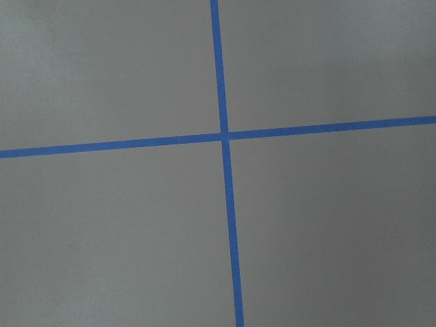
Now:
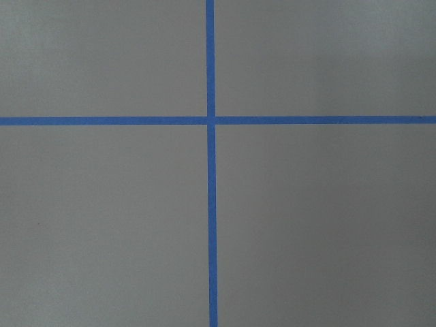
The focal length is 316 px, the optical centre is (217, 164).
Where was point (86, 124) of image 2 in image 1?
[107, 149]
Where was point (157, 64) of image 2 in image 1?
[169, 86]
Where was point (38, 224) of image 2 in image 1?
[69, 246]
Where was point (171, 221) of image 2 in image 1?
[193, 236]
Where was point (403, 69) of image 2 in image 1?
[414, 70]
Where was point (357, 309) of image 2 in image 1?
[385, 314]
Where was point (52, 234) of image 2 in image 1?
[82, 254]
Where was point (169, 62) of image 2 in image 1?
[181, 83]
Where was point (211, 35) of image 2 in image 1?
[219, 54]
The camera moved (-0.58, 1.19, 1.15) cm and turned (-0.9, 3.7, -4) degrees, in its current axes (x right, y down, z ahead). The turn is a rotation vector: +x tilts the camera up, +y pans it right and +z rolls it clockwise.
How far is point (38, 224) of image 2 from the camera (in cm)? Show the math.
Same point in image 1: (69, 246)
Lens distortion: small
With the camera's turn undone = (69, 246) rotated by (0.9, -3.7, 4) degrees = (39, 232)
Disparity in y = 232 − 224 = 8 px, too small to triangulate
Depth by eye ≈ 37.8 cm
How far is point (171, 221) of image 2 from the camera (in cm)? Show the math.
Same point in image 1: (193, 236)
Lens distortion: small
With the camera's turn undone = (193, 236) rotated by (0.9, -3.7, 4) degrees = (168, 229)
Disparity in y = 229 − 221 = 8 px, too small to triangulate
Depth by eye ≈ 38.5 cm
